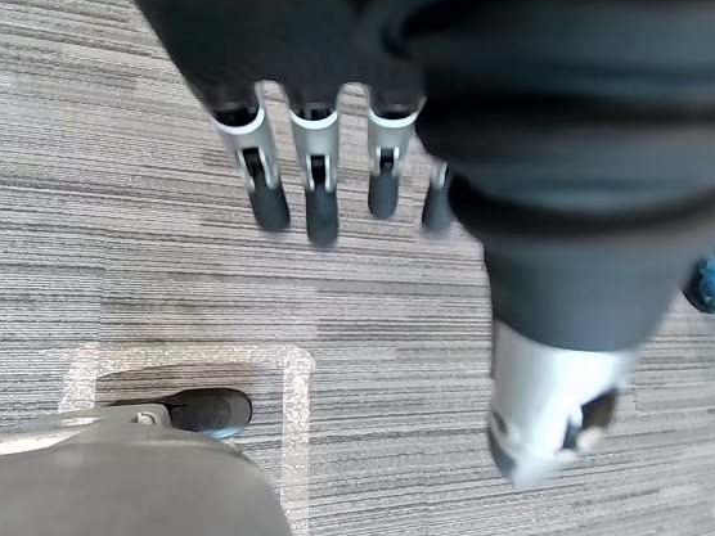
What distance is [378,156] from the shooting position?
5.56 inches

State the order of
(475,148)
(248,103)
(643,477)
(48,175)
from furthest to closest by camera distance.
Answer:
(643,477)
(48,175)
(248,103)
(475,148)

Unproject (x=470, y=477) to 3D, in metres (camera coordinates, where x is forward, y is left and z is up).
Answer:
(0.607, -0.183, -0.339)

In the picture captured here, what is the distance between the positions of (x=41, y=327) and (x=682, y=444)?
1.132 meters

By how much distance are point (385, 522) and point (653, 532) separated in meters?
0.559

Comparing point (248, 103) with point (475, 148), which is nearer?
point (475, 148)

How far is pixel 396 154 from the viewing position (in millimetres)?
142

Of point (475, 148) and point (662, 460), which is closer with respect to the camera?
point (475, 148)

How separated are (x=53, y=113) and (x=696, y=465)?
4.225ft

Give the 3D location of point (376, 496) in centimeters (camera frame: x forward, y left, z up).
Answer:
(55.6, -2.9, -34.0)

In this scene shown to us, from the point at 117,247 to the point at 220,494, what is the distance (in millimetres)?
450

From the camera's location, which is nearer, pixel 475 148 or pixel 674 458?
pixel 475 148

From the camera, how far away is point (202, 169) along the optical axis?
0.576 meters

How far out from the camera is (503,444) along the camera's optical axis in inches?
3.82

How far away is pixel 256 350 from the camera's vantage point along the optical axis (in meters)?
0.547

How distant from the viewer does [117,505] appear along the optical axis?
0.488 ft

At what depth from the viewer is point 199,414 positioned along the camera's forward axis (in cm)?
46.9

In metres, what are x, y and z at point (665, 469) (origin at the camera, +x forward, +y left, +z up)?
(0.738, -0.611, -0.400)

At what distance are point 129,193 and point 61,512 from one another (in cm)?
48.7

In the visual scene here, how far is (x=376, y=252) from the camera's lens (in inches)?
24.94

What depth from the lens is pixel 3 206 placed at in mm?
495

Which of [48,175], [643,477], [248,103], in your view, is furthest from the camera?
[643,477]

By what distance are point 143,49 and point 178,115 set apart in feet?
0.354
